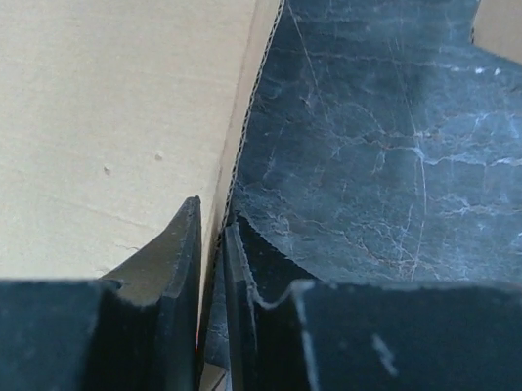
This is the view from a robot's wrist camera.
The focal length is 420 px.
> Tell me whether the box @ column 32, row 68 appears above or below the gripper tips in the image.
above
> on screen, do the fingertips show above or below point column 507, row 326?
above
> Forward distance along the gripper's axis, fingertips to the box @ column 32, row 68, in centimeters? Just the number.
8.4
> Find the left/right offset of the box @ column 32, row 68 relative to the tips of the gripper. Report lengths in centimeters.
left 8.9
